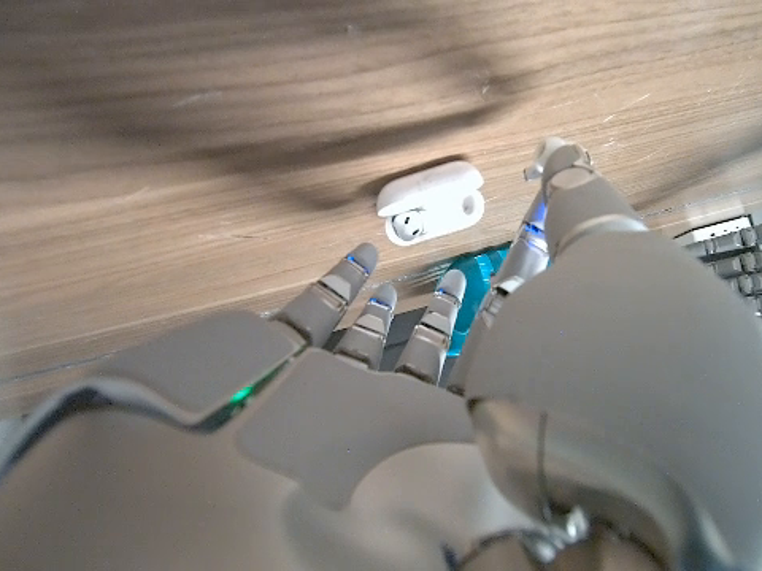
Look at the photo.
Before I go further, how long is the white AirPod at (429, 200)? Answer in inches. No need to be exact. 2
Depth reading at the white AirPod at (429, 200)? Answer in inches. No need to be exact. 8
Check whether the width of the white AirPod at (429, 200) is under 0.69 inches. Nope.
